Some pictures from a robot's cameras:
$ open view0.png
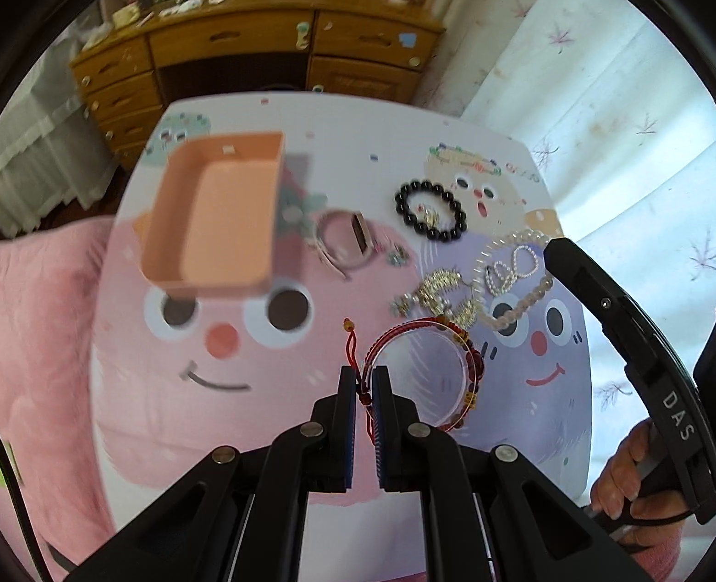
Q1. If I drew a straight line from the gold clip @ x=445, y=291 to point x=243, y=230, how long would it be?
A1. 22.5 cm

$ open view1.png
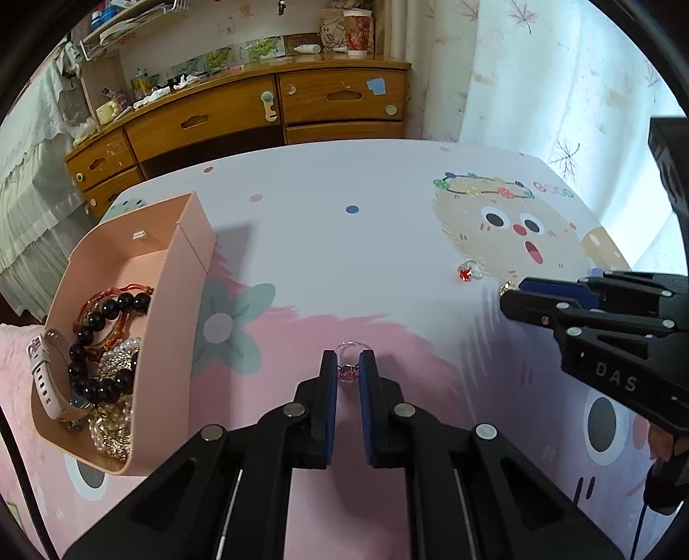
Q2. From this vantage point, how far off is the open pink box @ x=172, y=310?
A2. 12.4 cm

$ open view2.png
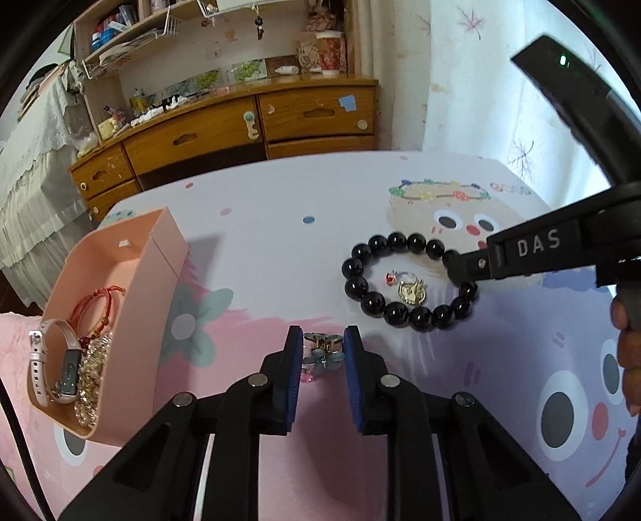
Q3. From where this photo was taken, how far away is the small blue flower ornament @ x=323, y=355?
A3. 12.6 cm

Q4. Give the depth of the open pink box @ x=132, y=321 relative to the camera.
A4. 11.6 cm

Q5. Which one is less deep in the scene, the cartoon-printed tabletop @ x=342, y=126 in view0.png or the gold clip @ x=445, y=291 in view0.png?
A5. The gold clip

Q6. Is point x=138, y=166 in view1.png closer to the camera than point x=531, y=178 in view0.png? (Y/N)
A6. N

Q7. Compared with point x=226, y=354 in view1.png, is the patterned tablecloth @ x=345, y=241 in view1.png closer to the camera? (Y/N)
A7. N

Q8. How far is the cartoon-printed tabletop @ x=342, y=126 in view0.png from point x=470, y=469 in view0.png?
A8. 40.4 cm

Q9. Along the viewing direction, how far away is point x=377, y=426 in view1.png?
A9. 6.9 cm

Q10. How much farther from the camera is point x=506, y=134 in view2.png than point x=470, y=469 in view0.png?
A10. 20.9 cm

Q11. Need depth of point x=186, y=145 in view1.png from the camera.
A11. 59.2 cm

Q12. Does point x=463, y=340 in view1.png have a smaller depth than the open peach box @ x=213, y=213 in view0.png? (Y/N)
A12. Y

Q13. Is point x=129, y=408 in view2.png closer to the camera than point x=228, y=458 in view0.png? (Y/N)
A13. N

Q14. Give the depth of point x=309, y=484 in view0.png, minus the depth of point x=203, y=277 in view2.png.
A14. -11.6 cm

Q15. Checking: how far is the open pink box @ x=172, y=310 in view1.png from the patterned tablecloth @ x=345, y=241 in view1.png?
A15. 12.4 cm

